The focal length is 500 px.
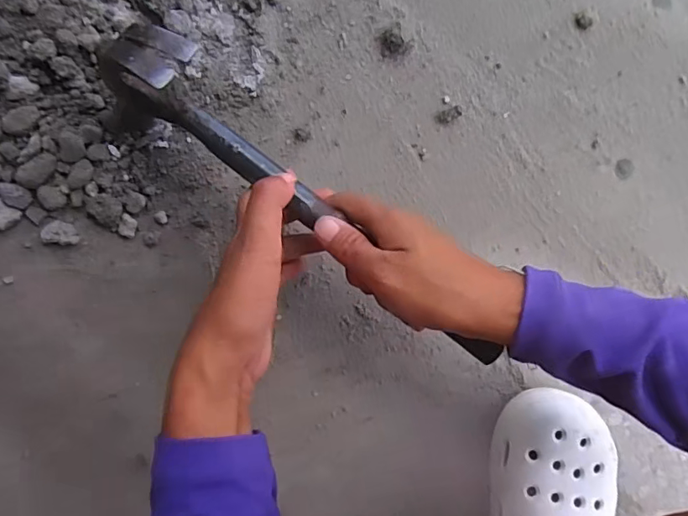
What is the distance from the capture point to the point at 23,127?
352 millimetres

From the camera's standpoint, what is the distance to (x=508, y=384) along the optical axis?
0.44 meters

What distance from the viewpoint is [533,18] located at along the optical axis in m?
0.41

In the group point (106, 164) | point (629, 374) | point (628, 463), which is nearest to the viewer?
point (629, 374)

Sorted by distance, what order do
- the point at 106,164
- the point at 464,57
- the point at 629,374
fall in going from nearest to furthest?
the point at 629,374 → the point at 106,164 → the point at 464,57

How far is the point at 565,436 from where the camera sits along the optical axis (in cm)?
39.7

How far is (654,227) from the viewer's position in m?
0.44

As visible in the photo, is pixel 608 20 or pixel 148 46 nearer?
pixel 148 46

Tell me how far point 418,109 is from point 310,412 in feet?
0.86

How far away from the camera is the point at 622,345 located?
0.862 feet

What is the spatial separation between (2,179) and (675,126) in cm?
53.6

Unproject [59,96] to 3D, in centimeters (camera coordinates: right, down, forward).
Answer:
(-21.0, -11.9, 36.5)

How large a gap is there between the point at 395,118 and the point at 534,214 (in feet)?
0.46

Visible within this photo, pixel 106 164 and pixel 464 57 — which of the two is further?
pixel 464 57

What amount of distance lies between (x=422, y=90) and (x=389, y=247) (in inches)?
6.72

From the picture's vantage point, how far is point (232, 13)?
0.38 m

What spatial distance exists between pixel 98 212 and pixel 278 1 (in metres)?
0.21

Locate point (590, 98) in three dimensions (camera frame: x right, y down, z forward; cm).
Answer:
(20.2, -13.1, 42.2)

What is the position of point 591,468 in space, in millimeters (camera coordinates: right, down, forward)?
(197, 168, 405)

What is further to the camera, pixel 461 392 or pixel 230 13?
pixel 461 392

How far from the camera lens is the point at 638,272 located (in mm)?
443

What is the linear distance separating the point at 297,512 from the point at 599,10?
0.49 metres

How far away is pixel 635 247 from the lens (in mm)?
441
